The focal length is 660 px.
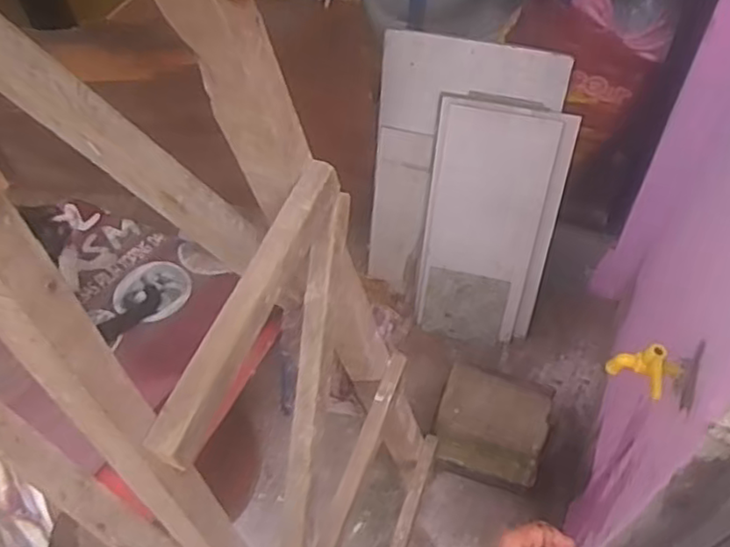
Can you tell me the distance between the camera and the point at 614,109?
1457mm

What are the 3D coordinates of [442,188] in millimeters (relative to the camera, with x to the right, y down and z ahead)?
(184, -201, 1579)

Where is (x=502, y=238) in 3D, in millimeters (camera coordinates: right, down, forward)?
(329, -83, 1594)

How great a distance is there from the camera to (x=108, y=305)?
1181 mm

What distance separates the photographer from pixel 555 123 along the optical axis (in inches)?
57.02

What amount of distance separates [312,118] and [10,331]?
1.054 m

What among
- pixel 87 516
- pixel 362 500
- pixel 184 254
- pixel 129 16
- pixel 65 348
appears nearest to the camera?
pixel 65 348

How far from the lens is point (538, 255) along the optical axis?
5.295ft

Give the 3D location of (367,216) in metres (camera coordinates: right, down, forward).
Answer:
(0.006, -0.150, 1.766)

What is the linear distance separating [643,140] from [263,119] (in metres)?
1.104

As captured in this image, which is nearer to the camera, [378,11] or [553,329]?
[553,329]

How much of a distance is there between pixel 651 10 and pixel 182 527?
1.259 m

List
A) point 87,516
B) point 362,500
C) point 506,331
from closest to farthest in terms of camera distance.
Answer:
1. point 87,516
2. point 362,500
3. point 506,331

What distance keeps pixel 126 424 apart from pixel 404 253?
132.7 cm

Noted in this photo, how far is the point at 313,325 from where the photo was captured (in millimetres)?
777

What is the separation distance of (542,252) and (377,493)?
27.32 inches

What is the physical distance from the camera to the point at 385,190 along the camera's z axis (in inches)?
67.75

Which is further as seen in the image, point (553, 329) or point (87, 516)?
point (553, 329)

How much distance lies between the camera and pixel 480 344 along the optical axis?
1.789 metres

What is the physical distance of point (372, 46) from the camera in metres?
1.450

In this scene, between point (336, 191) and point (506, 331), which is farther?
point (506, 331)

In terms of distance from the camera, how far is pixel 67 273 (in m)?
1.046

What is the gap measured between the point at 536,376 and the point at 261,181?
1181 millimetres
